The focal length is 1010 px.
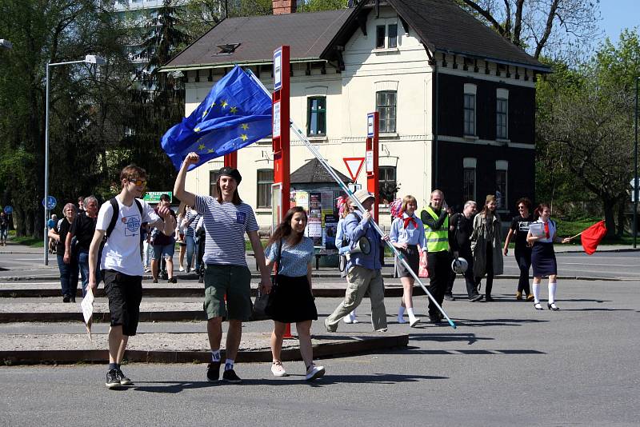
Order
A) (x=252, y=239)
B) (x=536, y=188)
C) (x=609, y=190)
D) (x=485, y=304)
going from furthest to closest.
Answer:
(x=536, y=188), (x=609, y=190), (x=485, y=304), (x=252, y=239)

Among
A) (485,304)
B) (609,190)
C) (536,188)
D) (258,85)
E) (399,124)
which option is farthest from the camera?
(536,188)

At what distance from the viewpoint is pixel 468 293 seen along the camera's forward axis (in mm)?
19062

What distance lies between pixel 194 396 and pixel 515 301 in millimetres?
10934

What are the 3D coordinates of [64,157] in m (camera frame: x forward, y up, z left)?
(56.50, 3.16, 14.31)

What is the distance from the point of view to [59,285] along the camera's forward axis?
2048cm

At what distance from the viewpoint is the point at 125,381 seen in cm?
892

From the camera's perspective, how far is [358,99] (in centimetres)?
4638

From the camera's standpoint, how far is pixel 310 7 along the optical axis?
215 ft

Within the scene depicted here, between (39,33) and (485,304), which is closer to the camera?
(485,304)

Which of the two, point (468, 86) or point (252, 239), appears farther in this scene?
point (468, 86)

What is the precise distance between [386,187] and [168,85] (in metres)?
22.2

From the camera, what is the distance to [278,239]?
31.8ft

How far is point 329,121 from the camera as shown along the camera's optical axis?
47312 mm

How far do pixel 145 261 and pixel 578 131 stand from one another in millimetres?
33859

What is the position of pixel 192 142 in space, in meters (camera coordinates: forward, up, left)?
(12.85, 0.90, 1.63)

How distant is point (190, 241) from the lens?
969 inches

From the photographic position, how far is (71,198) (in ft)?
192

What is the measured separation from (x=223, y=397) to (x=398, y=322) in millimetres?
6584

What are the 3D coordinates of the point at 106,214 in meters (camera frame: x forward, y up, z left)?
(9.03, -0.01, 1.91)

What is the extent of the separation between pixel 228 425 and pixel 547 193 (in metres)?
61.5

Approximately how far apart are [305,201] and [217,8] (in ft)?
130

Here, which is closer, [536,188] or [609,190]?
[609,190]
